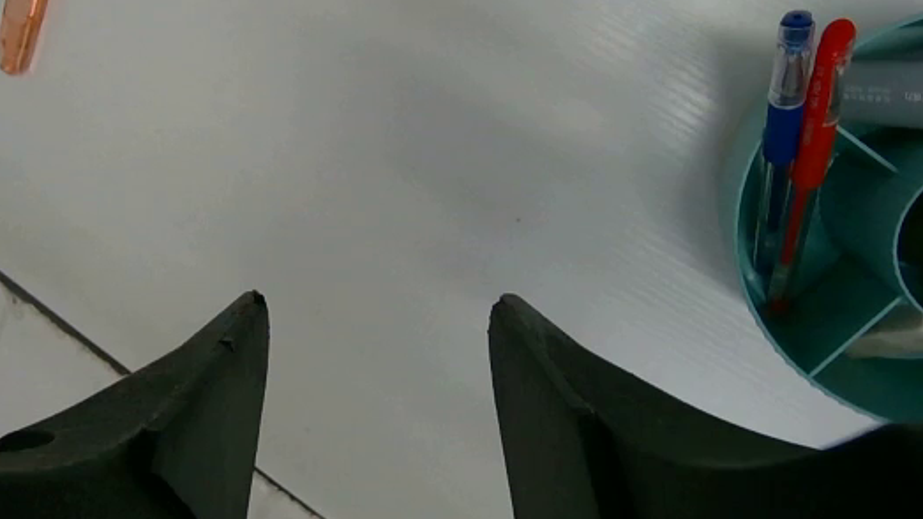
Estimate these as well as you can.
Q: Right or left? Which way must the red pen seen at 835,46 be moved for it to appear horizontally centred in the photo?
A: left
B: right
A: A
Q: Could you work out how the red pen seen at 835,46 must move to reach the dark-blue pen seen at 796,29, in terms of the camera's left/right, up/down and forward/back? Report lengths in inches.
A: left by 0.7 in, up by 0.1 in, back by 0.4 in
